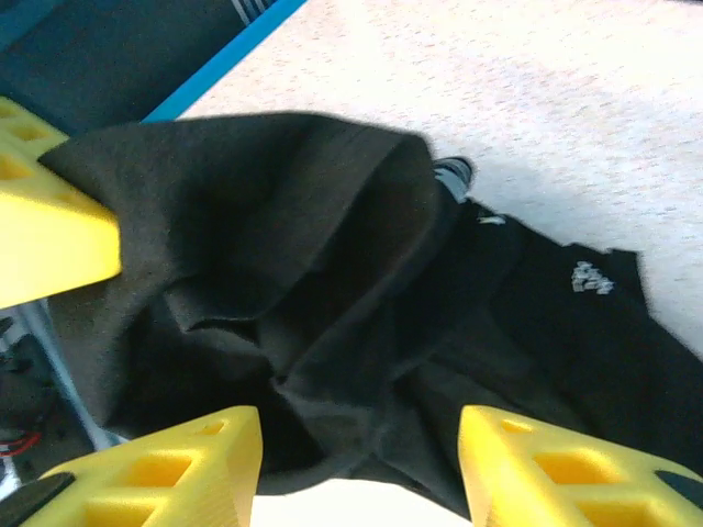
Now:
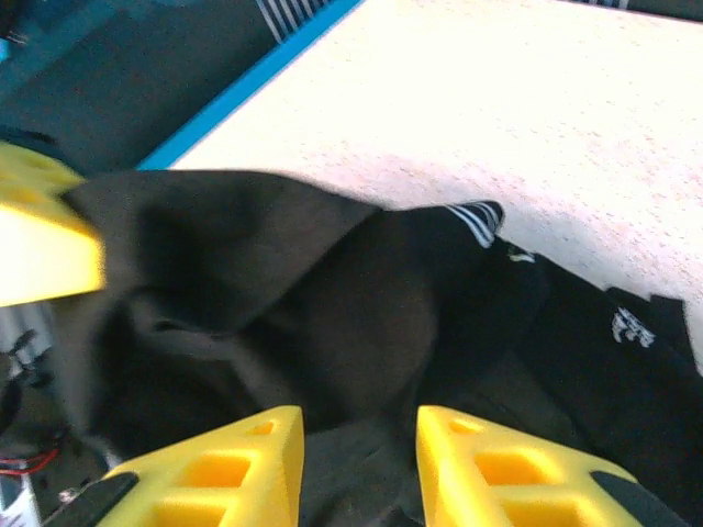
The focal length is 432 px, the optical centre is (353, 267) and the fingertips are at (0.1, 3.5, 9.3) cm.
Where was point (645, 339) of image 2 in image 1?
[604, 287]
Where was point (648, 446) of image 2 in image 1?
[608, 386]
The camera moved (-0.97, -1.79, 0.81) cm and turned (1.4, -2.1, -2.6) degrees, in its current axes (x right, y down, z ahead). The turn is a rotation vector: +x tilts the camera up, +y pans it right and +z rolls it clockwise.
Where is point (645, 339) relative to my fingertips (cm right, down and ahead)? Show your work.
Match in image 1: (604, 287)
Lens distortion: small
Corrected for the turn = (604, 287) rotated by (-1.4, 2.1, 2.6) degrees = (625, 310)
Shift in y = 310 − 339 = -29 px
Pixels from centre = 310 − 267 = 43 px
Depth = (focal length × move down − pixels from centre × move ahead) ÷ shift = (432 × (-1.79) − 43 × 0.81) ÷ (-29) = (-773.28 − 34.83) ÷ (-29) = -808.11 ÷ (-29) = 27.9 cm
Right of the camera ≈ 19.2 cm
Down from the camera ≈ 4.7 cm
Offset = (right, down, depth) − fingertips = (19.2, 4.7, 27.9) − (0.1, 3.5, 9.3) = (19.1, 1.2, 18.6) cm
Between the fingers? no
